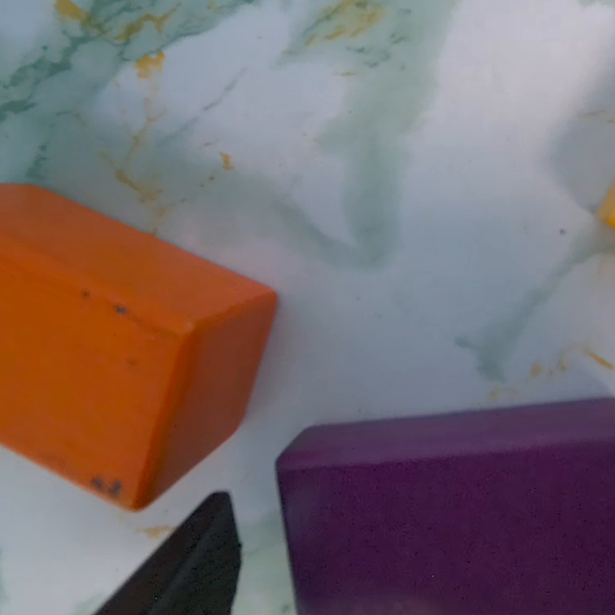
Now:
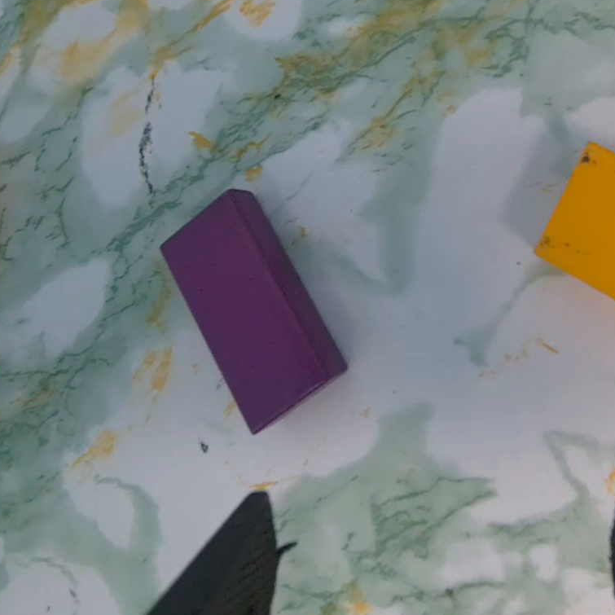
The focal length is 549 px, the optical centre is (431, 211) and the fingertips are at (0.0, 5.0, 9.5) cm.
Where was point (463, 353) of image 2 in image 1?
[467, 361]
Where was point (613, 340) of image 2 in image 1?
out of view
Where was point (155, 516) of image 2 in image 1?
out of view
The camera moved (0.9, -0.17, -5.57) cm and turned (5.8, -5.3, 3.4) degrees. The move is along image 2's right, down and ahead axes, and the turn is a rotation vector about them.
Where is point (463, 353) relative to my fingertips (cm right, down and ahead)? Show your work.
Match in image 1: (467, 361)
Lens distortion: small
Corrected for the turn = (467, 361) rotated by (-5.8, 5.3, -3.4) degrees = (532, 421)
Disparity in x = 532 - 463 = 69 px
Pixels from centre = 532 - 431 = 101 px
Depth = (focal length * move right - pixels from centre * move ahead) / disparity = (549 * 0.9 - 101 * (-5.57)) / 69 = (494.1 - (-562.57)) / 69 = 1056.67 / 69 = 15.3 cm
Right of the camera: about 0.9 cm
Down from the camera: about 3.7 cm
Offset = (right, down, depth) - fingertips = (0.9, 3.7, 15.3) - (0.0, 5.0, 9.5) = (0.9, -1.3, 5.8) cm
Between the fingers? no
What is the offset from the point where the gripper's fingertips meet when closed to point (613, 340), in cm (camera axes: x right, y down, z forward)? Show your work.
Match in image 1: out of view, so can't triangulate
Estimated depth: about 14.5 cm
Right of the camera: about 4.8 cm
Down from the camera: about 3.2 cm
Offset = (right, down, depth) - fingertips = (4.8, 3.2, 14.5) - (0.0, 5.0, 9.5) = (4.8, -1.8, 5.0) cm
Between the fingers? no
